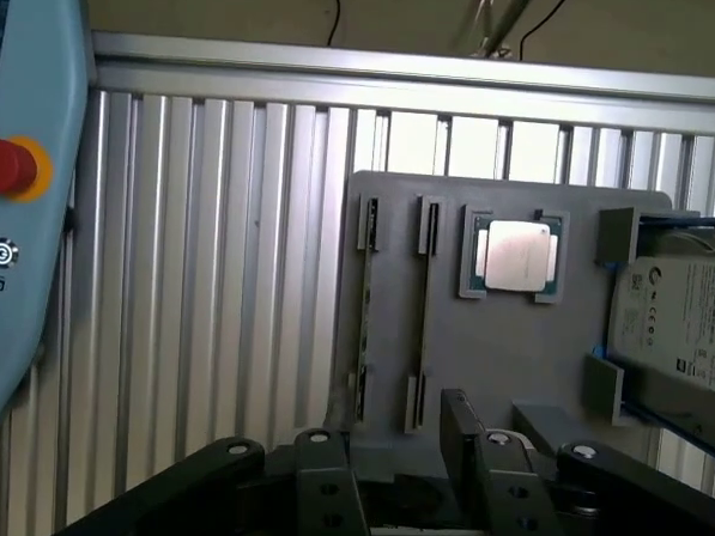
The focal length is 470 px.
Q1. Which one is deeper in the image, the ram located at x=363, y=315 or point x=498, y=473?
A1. The ram located at x=363, y=315.

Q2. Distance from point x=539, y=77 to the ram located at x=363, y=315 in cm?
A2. 19.2 cm.

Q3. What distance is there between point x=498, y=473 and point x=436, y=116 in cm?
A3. 25.9 cm.

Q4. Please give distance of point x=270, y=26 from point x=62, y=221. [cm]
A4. 102.4 cm.

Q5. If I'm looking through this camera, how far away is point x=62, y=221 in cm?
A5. 27.8 cm.

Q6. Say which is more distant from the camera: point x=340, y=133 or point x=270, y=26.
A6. Point x=270, y=26.

